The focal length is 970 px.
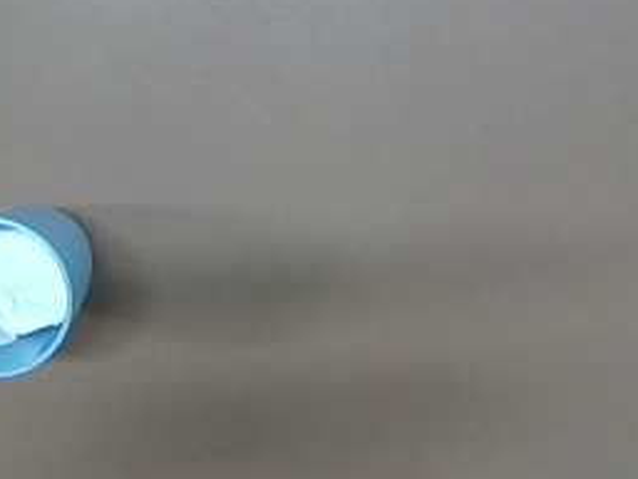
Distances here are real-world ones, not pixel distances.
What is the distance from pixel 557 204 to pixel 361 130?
12.0 centimetres

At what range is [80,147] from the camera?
537 mm

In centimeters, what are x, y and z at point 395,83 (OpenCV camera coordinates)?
(4.2, -8.7, 53.5)

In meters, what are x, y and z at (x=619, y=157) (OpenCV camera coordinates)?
(0.170, -0.046, 0.547)

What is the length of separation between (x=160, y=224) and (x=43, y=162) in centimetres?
7.4

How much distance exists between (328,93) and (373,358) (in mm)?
157

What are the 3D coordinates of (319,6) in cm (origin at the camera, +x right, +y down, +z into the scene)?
(0.0, -12.8, 52.6)

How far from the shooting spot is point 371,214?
0.55 metres

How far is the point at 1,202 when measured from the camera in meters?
0.54

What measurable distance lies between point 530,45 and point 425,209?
0.11 m

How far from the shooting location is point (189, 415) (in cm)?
57.1

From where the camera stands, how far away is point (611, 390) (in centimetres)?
57.5

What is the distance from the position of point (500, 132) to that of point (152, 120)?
0.20 metres

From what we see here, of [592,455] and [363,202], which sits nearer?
[363,202]

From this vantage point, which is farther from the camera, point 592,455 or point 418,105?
point 592,455

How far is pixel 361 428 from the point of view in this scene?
0.57 metres

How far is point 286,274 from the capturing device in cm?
55.5

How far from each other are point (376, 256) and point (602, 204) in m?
0.13

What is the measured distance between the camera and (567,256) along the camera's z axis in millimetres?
558

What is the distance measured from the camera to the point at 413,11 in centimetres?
52.8
